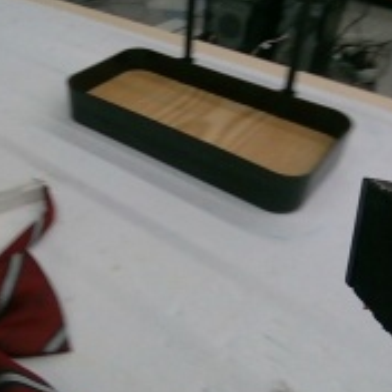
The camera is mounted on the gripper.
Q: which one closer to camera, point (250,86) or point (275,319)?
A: point (275,319)
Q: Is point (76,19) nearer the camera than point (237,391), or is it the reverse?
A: point (237,391)
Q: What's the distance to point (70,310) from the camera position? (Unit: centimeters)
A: 23.9cm
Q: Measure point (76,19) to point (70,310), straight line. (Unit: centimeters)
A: 41.9cm
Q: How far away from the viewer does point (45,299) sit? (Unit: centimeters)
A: 23.2cm
